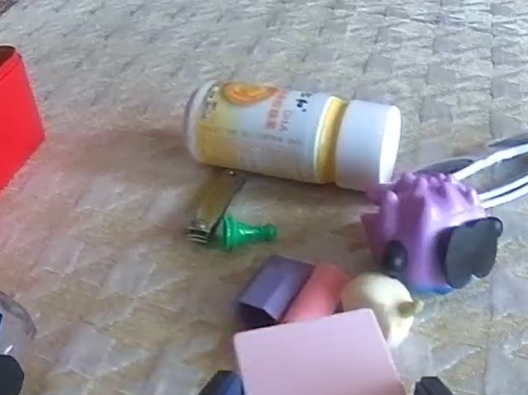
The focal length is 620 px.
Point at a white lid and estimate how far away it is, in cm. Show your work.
Pixel: (369, 128)
Endpoints: (360, 190), (374, 102)
Apparent span = √((374 - 360)² + (190 - 102)²) = 89 px
True span ≈ 4.2 cm
Distance from the camera = focal length × true span / apparent span = 620 × 4.2 / 89 = 29.3 cm
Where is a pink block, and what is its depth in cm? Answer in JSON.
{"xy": [323, 387], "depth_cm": 14.4}
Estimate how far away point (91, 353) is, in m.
0.244
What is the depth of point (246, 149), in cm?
30.0
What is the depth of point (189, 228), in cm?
28.4
